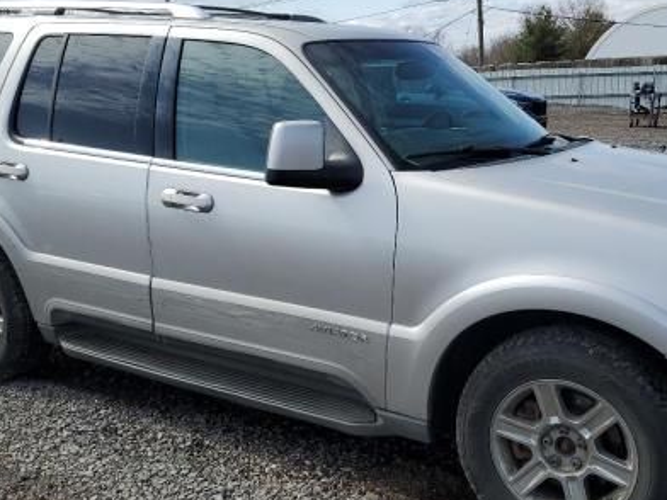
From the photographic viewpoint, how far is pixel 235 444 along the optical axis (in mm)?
4135

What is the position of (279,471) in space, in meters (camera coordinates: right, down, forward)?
(-0.22, 0.92, 3.86)

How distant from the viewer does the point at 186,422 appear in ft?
14.4

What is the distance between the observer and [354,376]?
11.4 ft

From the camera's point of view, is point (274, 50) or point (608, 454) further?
point (274, 50)

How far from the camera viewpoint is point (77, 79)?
4.37 m

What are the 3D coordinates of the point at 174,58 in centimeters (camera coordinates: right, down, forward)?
(-68, -82, 404)

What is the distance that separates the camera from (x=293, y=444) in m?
4.13

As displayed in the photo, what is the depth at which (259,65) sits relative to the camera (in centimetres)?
381

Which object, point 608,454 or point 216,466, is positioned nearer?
point 608,454

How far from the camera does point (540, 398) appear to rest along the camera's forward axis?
3.10 metres

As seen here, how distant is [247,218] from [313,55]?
72 centimetres

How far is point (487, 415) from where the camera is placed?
126 inches

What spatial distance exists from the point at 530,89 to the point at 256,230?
40789 millimetres

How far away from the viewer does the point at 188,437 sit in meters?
4.22

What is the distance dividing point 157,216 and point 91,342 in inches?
33.2

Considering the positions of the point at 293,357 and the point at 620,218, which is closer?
the point at 620,218

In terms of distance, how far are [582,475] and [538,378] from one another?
373 millimetres

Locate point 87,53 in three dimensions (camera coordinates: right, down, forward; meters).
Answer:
(-1.14, -0.91, 4.36)

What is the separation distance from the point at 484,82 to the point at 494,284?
68.7 inches

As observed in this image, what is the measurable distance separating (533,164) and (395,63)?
822mm
